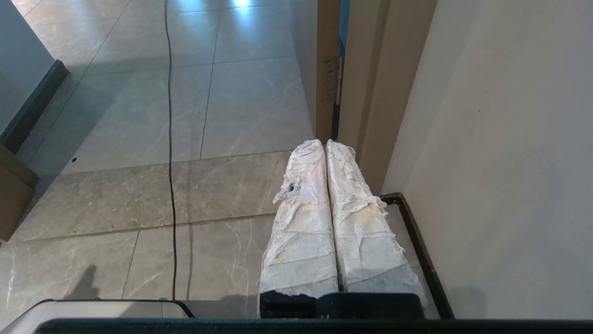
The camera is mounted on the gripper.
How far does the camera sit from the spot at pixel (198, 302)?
Somewhere near 72.8 centimetres.
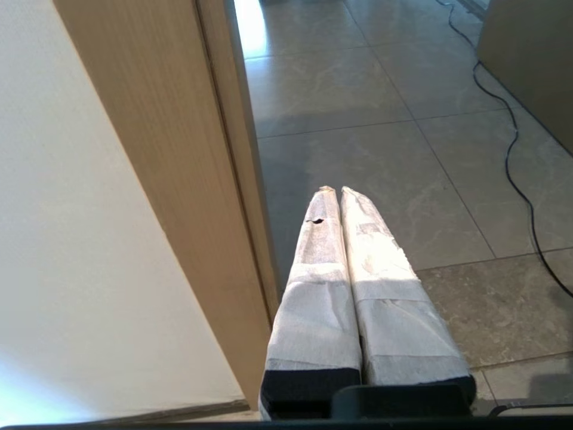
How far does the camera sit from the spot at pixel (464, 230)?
Somewhere near 98.3 centimetres.
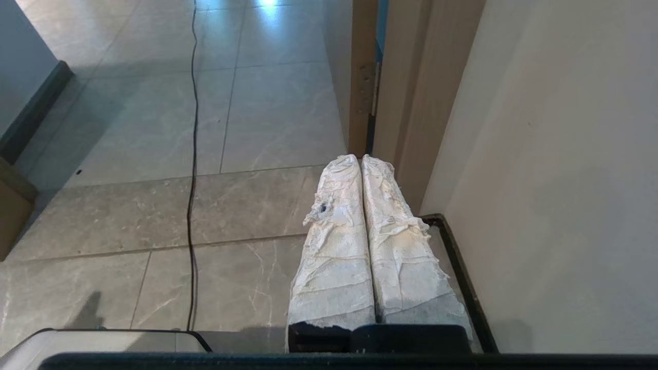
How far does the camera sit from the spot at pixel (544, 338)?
Somewhere near 56.4 centimetres.
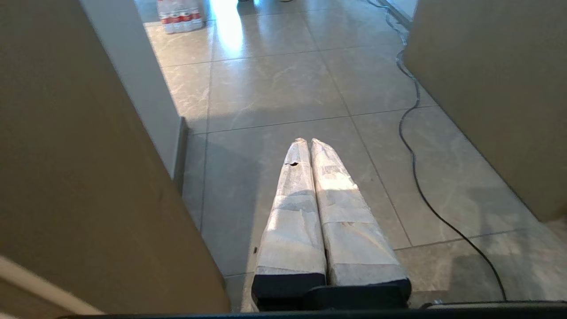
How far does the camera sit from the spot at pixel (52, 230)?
Somewhere near 18.8 centimetres.
